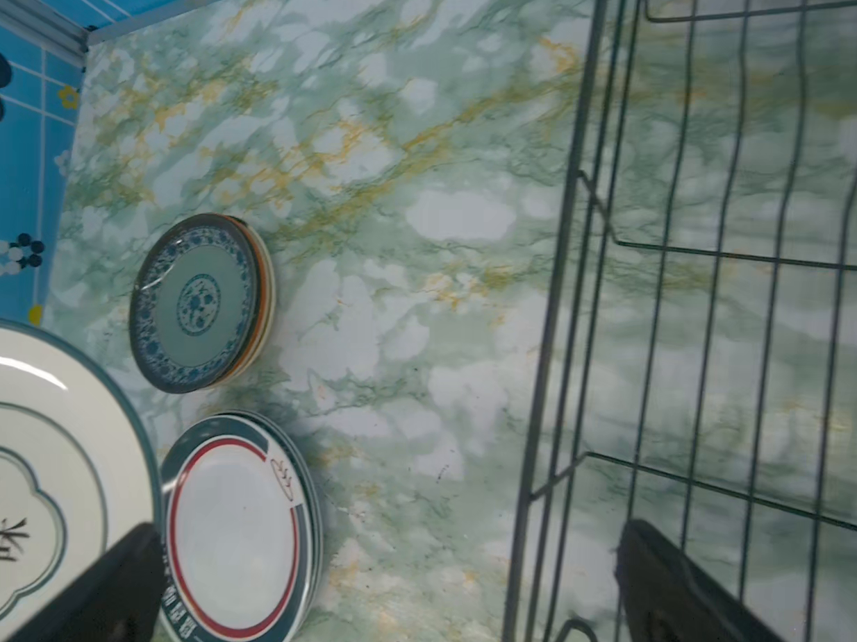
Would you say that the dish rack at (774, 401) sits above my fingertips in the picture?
Yes.
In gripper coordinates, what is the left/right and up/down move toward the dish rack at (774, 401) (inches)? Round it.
To center the dish rack at (774, 401) on the tool axis, the gripper moves 8 in right and 3 in down.
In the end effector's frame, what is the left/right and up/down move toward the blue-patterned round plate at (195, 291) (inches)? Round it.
In the tool frame, pointing the fingers straight at the blue-patterned round plate at (195, 291) calls for a shift of 7 in left and 4 in down.
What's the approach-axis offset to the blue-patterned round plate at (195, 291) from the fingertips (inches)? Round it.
The blue-patterned round plate at (195, 291) is 12 in ahead.
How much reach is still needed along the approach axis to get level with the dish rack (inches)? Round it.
Estimated 5 in.
